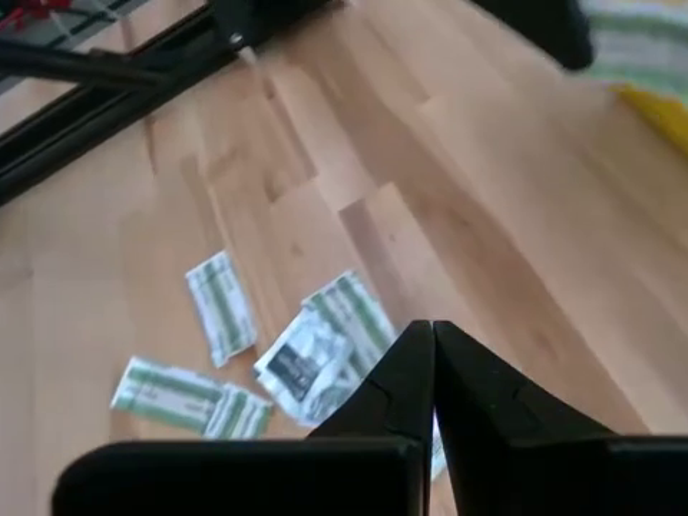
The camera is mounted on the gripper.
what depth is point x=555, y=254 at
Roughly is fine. 26 centimetres.
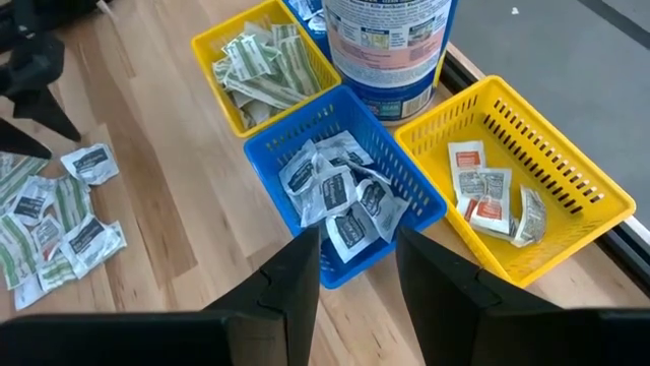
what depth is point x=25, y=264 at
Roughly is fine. 34 centimetres.
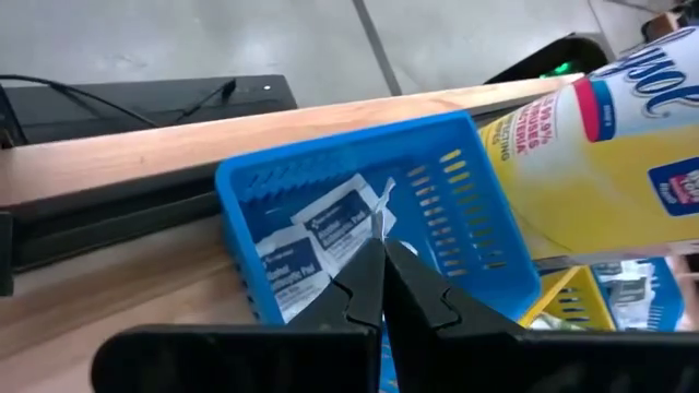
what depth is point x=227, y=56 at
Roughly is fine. 118 centimetres.
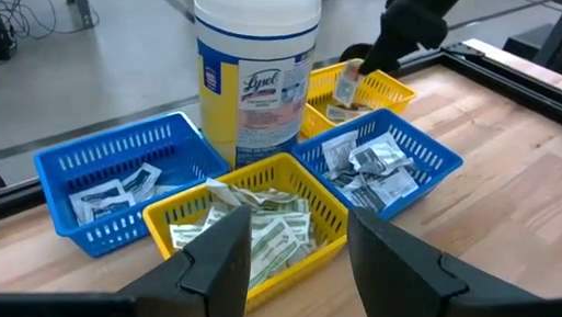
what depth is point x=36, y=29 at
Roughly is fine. 256 centimetres.
